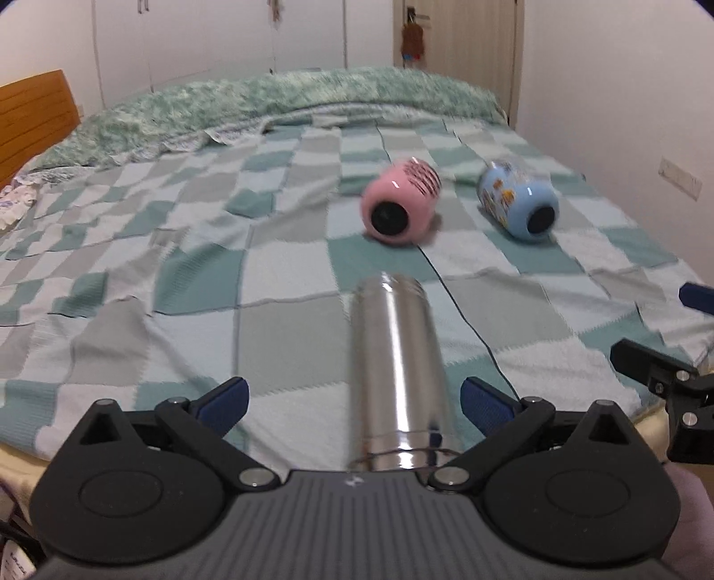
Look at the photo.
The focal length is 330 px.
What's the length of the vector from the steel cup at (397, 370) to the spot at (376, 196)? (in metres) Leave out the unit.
0.228
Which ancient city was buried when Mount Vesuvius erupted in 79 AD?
Pompeii was buried by the eruption, along with nearby towns such as Herculaneum.
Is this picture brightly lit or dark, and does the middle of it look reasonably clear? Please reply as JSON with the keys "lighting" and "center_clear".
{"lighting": "bright", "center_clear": true}
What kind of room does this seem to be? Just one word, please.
Bedroom
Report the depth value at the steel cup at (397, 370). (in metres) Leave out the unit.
0.190
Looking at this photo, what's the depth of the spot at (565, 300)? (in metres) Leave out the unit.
0.298
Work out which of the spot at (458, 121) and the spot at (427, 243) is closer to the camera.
spot at (427, 243)
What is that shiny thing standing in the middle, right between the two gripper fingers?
It is a tall, shiny silver metal cylinder that looks like a steel tumbler or flask.
